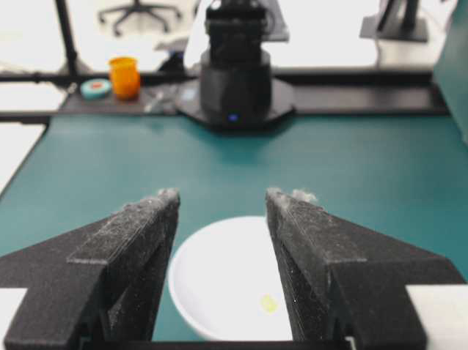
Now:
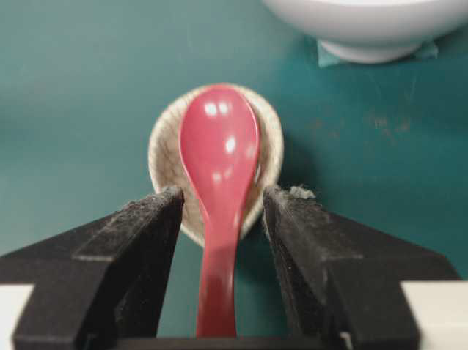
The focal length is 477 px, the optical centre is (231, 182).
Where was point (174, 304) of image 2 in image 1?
out of view
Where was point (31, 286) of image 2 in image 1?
on the gripper
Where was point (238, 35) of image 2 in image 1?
[171, 314]
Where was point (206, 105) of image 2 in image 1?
out of view
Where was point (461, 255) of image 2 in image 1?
out of view
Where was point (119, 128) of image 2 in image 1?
out of view
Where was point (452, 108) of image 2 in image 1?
out of view
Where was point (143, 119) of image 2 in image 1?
out of view
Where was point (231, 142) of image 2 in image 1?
out of view
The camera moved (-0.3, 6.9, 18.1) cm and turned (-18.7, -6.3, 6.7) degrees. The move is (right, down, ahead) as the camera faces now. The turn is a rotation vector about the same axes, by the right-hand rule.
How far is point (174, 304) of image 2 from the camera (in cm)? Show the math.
Match in image 1: out of view, so can't triangulate
Depth by eye ≈ 19.9 cm
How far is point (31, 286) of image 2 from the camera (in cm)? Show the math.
Match in image 1: it moves with the camera, so can't triangulate
Depth by eye ≈ 8.0 cm
